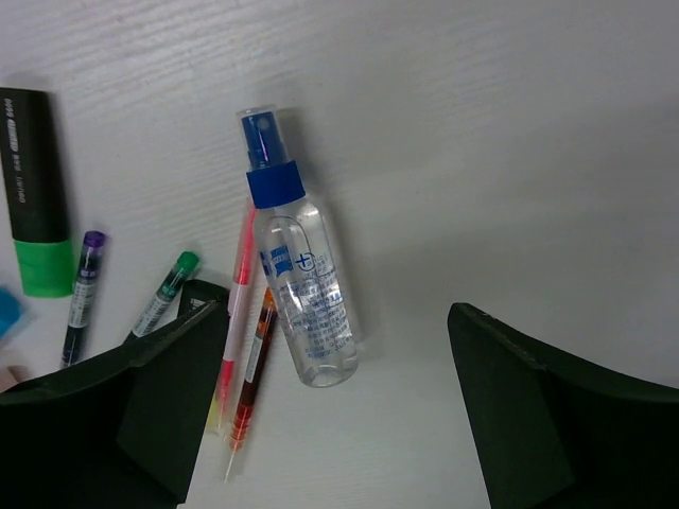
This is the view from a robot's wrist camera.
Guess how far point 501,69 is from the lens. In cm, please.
About 16.7 cm from the camera.
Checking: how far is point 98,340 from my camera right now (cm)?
That's 24.2 cm.
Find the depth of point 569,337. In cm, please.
It's about 20.5 cm away.
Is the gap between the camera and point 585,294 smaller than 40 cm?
yes
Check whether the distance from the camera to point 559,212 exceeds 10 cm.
yes
